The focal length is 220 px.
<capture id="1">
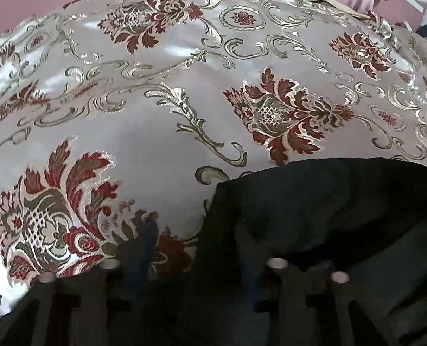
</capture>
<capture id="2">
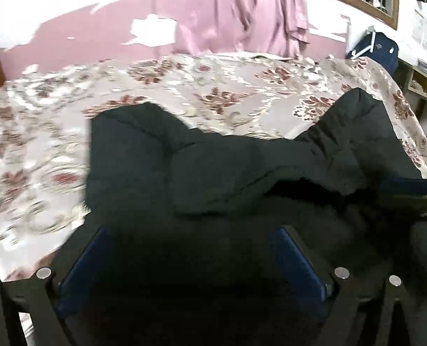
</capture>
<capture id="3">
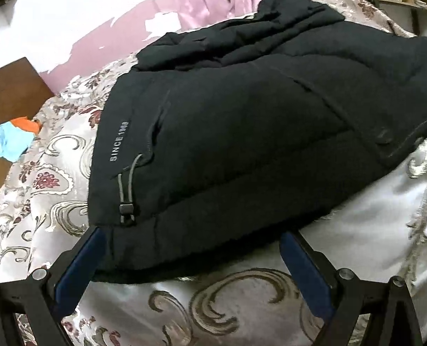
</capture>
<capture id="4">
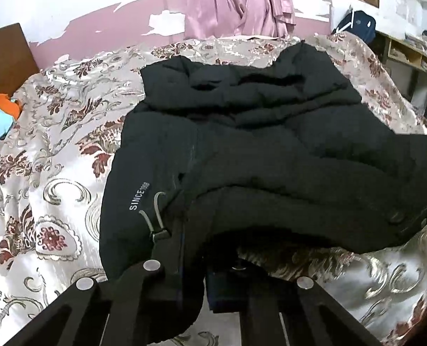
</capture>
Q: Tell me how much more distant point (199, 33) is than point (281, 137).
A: 75.8 centimetres
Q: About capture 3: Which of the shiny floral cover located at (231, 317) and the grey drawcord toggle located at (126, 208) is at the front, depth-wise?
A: the shiny floral cover
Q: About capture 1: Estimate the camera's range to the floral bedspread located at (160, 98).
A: 21.0 centimetres
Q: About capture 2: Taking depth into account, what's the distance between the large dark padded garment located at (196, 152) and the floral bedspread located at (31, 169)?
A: 28.0 centimetres
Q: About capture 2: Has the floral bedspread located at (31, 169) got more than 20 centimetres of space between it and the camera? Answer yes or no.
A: yes
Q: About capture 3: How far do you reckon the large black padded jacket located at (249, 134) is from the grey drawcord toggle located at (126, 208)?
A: 10.5 centimetres
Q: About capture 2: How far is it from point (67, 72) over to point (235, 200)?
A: 87.9 centimetres
